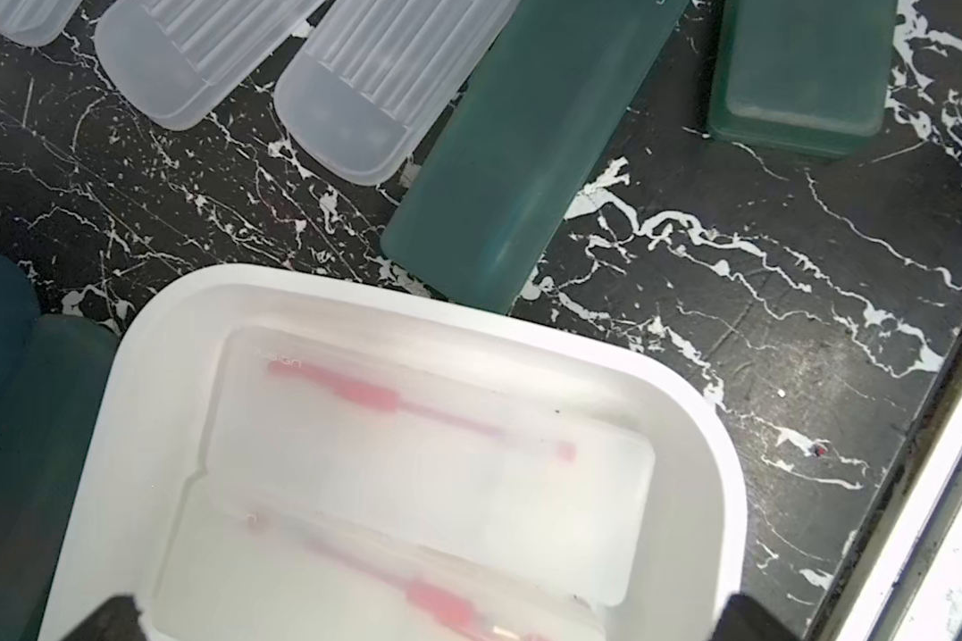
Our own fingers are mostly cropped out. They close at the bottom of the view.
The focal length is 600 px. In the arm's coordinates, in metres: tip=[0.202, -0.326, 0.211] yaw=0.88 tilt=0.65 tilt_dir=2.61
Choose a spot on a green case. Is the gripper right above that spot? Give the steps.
Green case: pixel (556, 82)
Spot straight below the gripper: (479, 480)
Error right in the image ≈ 0.039 m
Error up in the image ≈ 0.172 m
Image right, in the arm's axes = (cos(yaw), sin(yaw)) = (cos(0.88), sin(0.88)) = (0.637, 0.771)
Image up, in the arm's axes = (-sin(yaw), cos(yaw)) = (-0.771, 0.637)
Move = error right × image right + error up × image up = 0.039 × (0.637, 0.771) + 0.172 × (-0.771, 0.637) = (-0.108, 0.140) m
Goal = tip + move = (0.202, -0.326) + (-0.108, 0.140) = (0.094, -0.186) m
Length of the move = √((-0.108)² + 0.140²) = 0.177 m
Lined up (within 0.02 m)? 0.177 ≥ 0.02, so no
